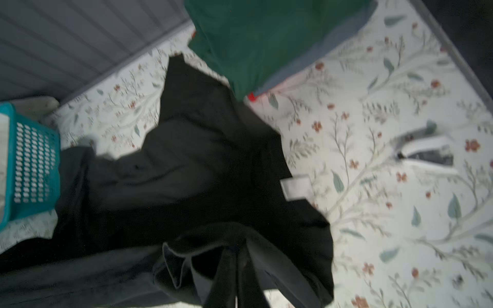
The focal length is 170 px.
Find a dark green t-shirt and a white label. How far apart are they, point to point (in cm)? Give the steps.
Dark green t-shirt: at (266, 40), depth ≈ 25.1 cm
White label: at (296, 188), depth ≈ 29.0 cm
Offset in the image plane ≈ 21.7 cm
Depth offset = 29.0 − 25.1 = 3.9 cm
Straight-line distance = √(offset in the image plane² + depth offset²) = √(21.7² + 3.9²) = 22.0 cm
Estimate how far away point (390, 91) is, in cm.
27.3
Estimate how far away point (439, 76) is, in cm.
25.8
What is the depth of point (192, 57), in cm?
39.5
